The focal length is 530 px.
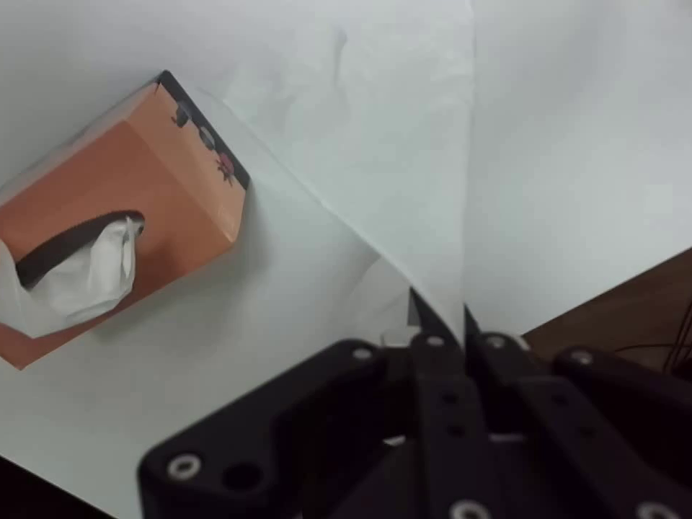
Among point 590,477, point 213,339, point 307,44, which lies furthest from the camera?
point 213,339

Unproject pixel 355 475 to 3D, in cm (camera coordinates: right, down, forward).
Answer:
(0.2, 4.7, 11.6)

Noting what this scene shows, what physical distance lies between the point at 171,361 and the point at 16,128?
0.302 meters

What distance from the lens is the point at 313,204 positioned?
20.88 inches

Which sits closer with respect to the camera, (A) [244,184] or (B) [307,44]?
(B) [307,44]

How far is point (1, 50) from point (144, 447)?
1.689 feet

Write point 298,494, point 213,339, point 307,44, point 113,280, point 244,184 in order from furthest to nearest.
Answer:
point 213,339
point 244,184
point 307,44
point 113,280
point 298,494

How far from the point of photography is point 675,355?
187.8 centimetres

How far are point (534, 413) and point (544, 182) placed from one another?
491mm

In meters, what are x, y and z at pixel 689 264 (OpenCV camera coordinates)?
(1.079, 0.017, 1.675)

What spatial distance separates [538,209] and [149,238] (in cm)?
38.9

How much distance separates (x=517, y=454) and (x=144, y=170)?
1.083ft

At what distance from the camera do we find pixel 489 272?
1.972 feet

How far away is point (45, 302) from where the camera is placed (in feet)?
1.228

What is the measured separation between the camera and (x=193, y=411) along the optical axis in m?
0.682

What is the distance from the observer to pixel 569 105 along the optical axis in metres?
0.500

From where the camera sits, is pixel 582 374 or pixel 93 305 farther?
pixel 93 305

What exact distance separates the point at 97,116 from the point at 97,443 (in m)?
0.460

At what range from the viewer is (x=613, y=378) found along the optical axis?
0.370 feet

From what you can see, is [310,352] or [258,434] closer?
[258,434]

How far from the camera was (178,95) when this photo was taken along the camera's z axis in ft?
1.433

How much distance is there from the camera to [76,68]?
44.6 centimetres

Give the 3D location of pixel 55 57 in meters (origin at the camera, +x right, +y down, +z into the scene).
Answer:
(-0.242, -0.169, 0.440)
